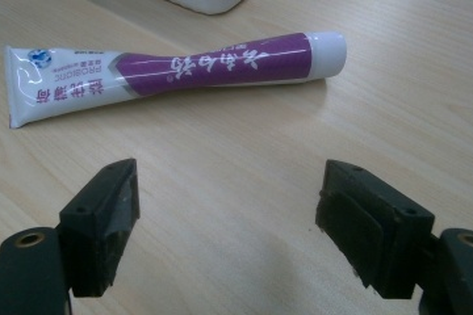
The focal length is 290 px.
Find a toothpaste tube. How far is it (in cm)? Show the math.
Location: (63, 82)
Opposite edges: (8, 88), (340, 71)
Span in pixels = √((340 − 8)² + (88 − 71)²) = 332 px
Physical span ≈ 19.2 cm
Distance = focal length × physical span / span in pixels = 290 × 19.2 / 332 = 16.8 cm
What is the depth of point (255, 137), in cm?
16.4
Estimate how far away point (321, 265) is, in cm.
12.7
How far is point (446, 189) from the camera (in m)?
0.15
